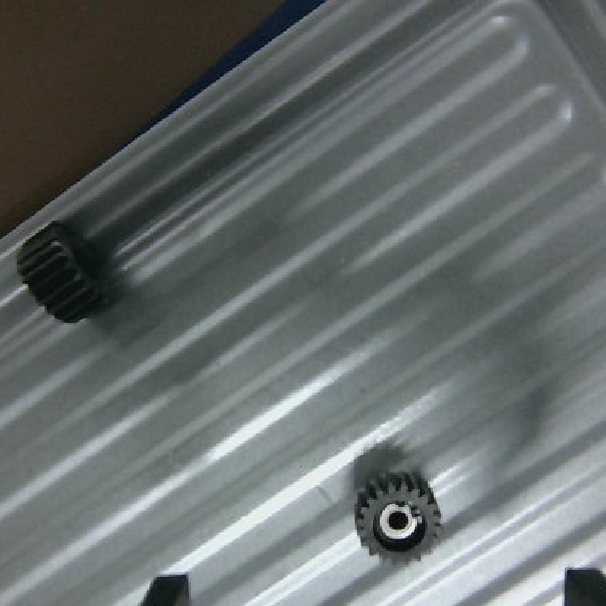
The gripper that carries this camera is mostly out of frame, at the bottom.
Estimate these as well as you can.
Please tell me if, in the camera image, the end effector must shift up or down to be aimed at the small black toothed gear at <399, 528>. Return JSON. Answer: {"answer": "up"}
How far forward of the tool tip is the small black toothed gear at <399, 528>, along the tool axis? Measure in cm. Return JSON. Answer: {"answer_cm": 1.5}
